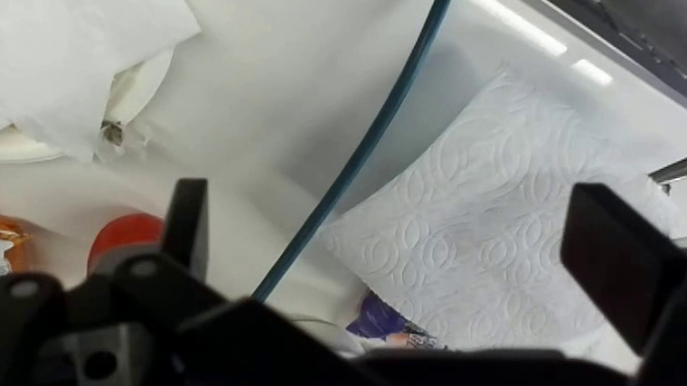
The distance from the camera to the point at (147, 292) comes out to 4.2 inches.
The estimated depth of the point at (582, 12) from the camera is 17.9 inches.
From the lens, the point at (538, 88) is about 15.8 inches away.
